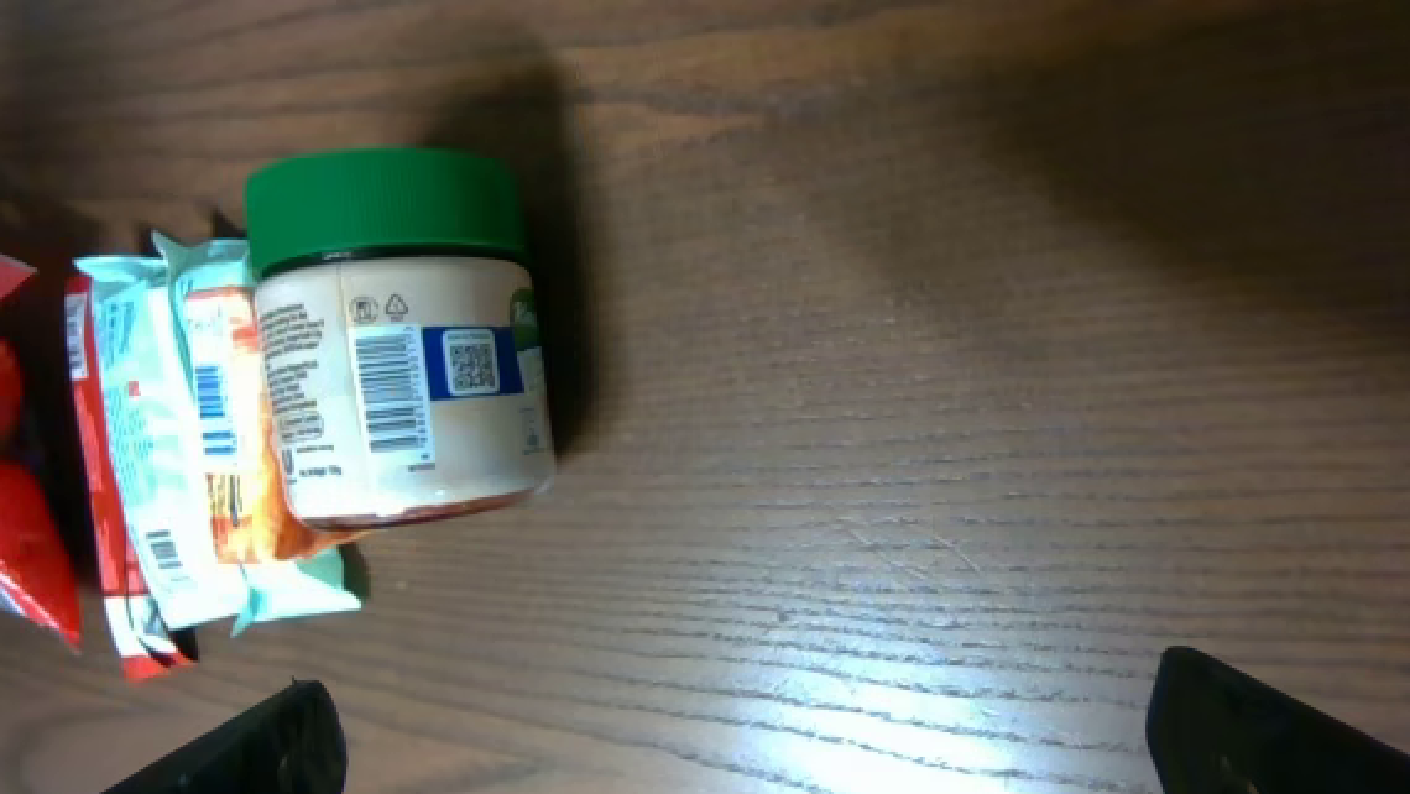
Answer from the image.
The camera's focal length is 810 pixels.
Is the sign of range_to(the jar) minus range_to(the red snack packet near column 3, row 557) positive or negative?
negative
Moving the jar away from the photo's centre by pulling: which side is the puller on, left or right?
left
If a robot cleared objects in order of distance from the camera, nearest first, would the red snack packet near column 3, row 557 be cleared before the jar?
no
Tapping the jar on its left side as the camera sees it: will that move the jar away from the red snack packet near column 3, row 557?
yes
To crop the red snack packet near column 3, row 557 out of the photo while keeping the jar, which edge should you trim from: top or bottom?
bottom
